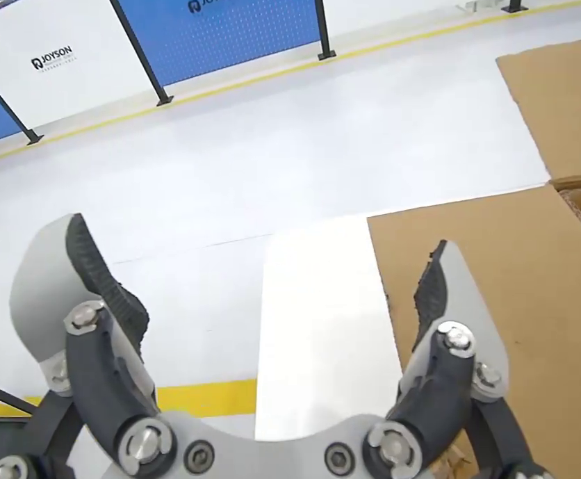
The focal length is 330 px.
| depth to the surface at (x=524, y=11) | 8 ft |
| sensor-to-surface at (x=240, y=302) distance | 4 ft |
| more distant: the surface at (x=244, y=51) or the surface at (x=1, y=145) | the surface at (x=1, y=145) |
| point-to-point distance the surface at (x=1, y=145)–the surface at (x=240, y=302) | 11 ft |
